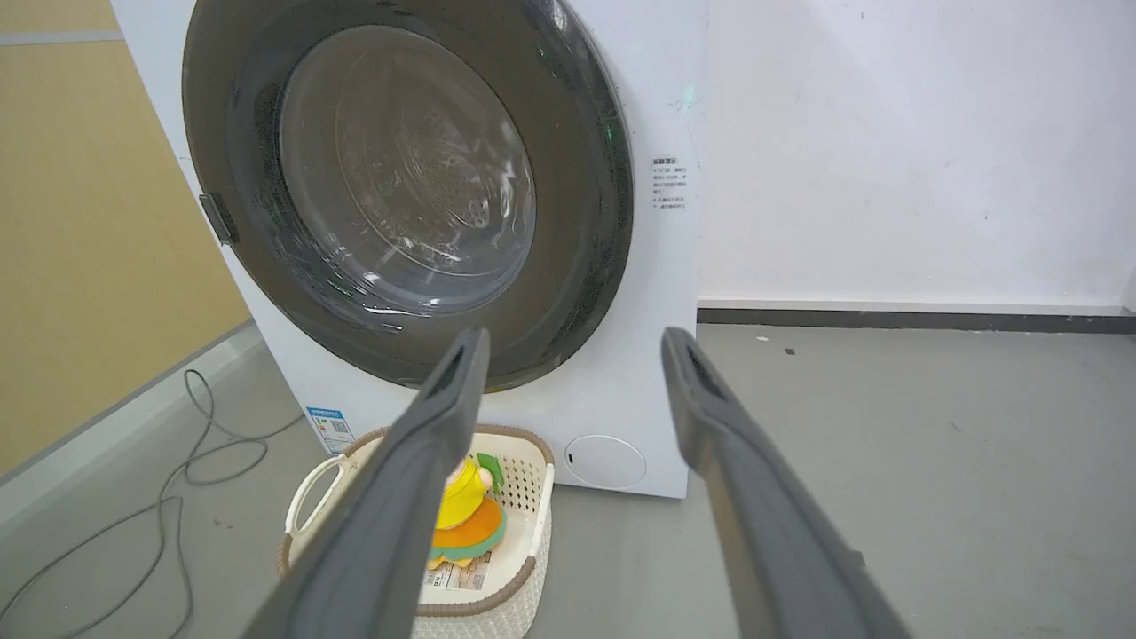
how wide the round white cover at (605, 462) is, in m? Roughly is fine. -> approx. 0.12 metres
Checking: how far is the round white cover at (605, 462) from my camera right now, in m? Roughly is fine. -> approx. 0.61 metres
